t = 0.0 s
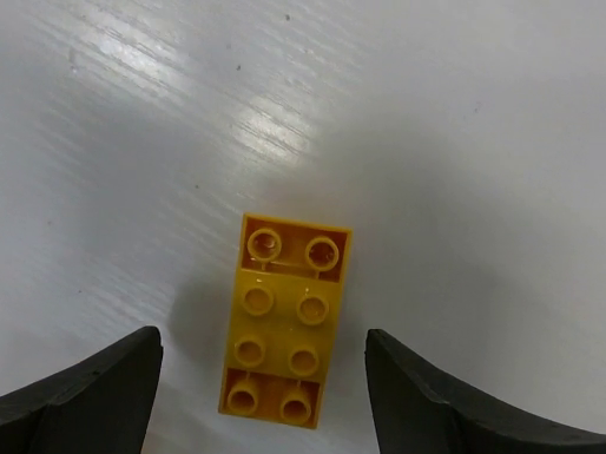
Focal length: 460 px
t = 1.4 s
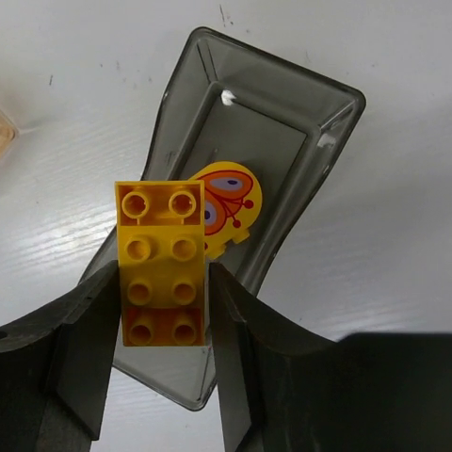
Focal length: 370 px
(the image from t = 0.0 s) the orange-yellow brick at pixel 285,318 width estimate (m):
0.031
